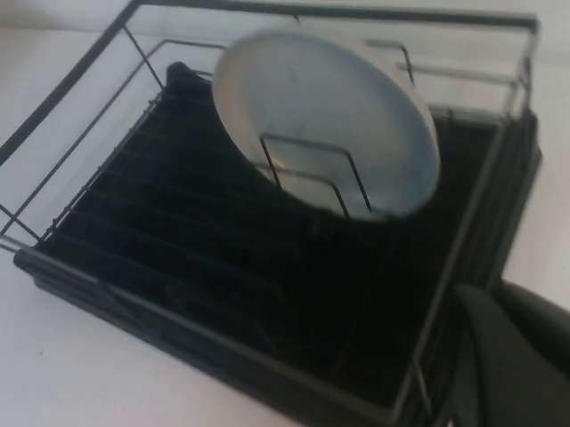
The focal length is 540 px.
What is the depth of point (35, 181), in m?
0.650
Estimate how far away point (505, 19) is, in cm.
41.5
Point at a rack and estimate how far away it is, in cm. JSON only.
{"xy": [200, 249], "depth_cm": 49.8}
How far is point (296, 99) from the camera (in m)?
0.405
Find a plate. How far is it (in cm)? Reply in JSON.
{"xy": [312, 101], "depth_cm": 39.8}
